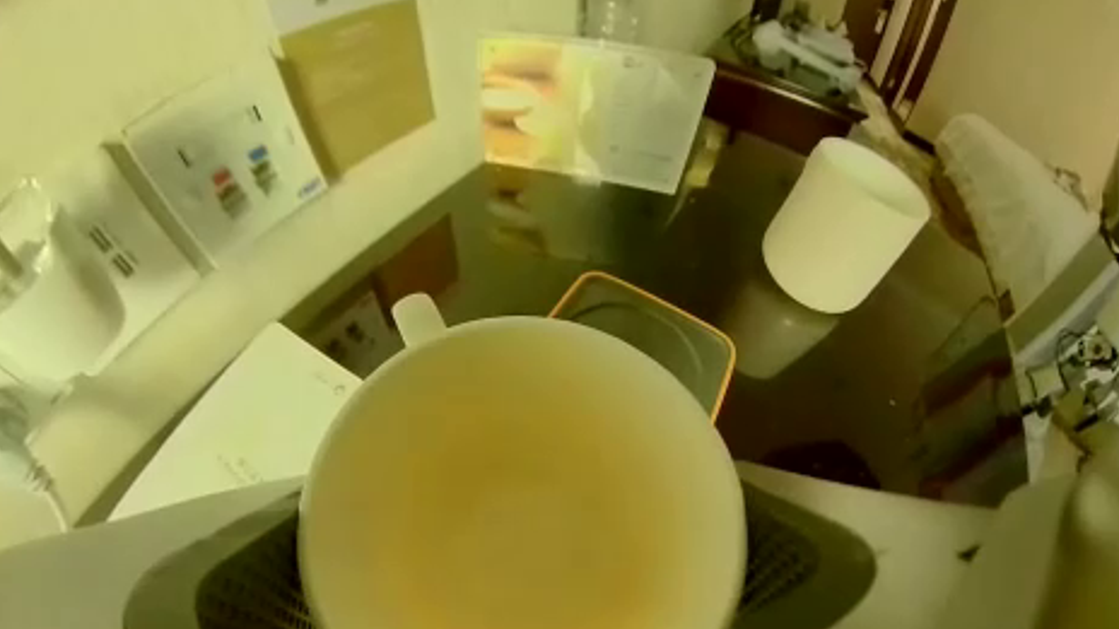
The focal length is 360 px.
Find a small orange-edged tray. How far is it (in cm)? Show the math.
Position in the image: (693, 348)
Edges: (573, 285), (729, 381)
Size in pixels = √((729 - 573)² + (381 - 285)²) = 183 px
Actual size ≈ 9.8 cm
Depth = focal length · actual size / size in pixels = 360 · 9.8 / 183 = 19.3 cm
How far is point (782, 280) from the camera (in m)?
0.217
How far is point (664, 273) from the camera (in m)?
0.237
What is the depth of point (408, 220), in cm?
28.1
